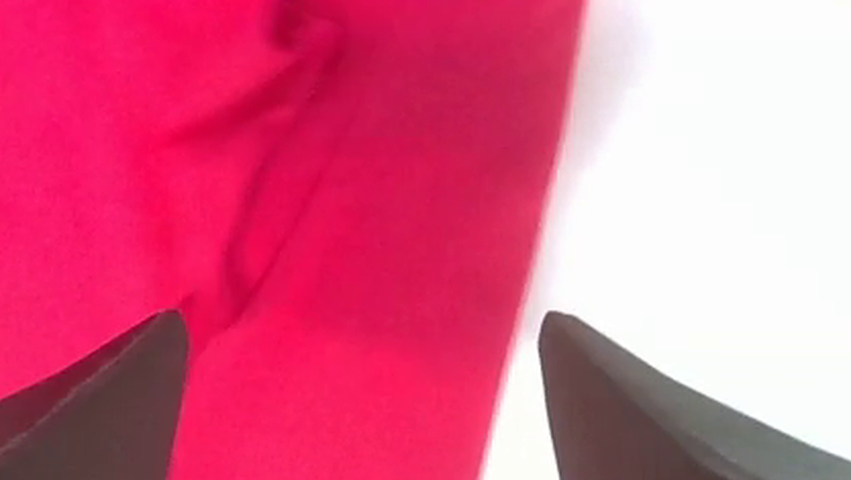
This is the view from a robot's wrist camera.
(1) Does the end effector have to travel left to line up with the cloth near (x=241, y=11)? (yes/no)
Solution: yes
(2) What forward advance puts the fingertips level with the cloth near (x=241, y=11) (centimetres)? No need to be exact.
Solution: 14
